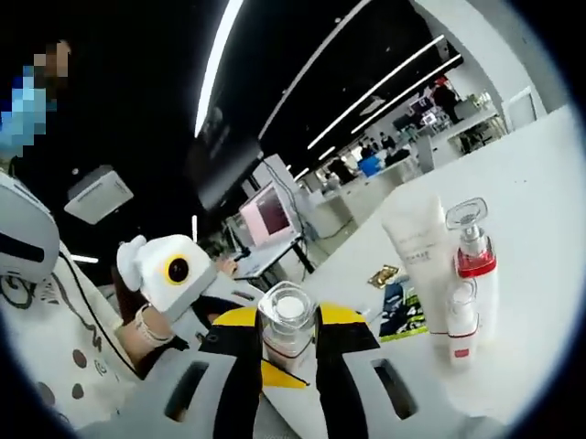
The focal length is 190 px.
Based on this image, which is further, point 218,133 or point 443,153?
point 443,153

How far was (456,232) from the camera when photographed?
0.109 metres

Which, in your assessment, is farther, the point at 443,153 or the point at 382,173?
the point at 382,173

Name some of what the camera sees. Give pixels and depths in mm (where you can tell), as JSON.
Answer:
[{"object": "white tube", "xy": [419, 251], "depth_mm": 138}, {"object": "red collar", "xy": [476, 270]}, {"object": "small white bottle", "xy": [461, 320]}]

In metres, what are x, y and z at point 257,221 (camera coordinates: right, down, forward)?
(-0.151, 0.005, 0.917)

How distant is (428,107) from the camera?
3.005 meters

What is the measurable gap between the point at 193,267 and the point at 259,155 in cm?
51.9

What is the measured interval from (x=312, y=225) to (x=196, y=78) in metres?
3.352

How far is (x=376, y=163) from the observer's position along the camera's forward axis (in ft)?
8.139

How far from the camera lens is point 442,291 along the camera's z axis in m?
0.126

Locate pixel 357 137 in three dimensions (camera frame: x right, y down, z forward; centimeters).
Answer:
(186.5, -228.1, 474.7)

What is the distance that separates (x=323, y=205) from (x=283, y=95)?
224.4cm

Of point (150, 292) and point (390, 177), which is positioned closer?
point (150, 292)

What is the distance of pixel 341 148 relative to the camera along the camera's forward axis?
4.957 metres

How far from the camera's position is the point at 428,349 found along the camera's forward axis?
0.154 m

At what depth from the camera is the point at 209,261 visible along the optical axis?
18.3 cm

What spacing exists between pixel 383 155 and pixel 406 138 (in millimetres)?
2022

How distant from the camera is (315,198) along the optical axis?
151.64 inches
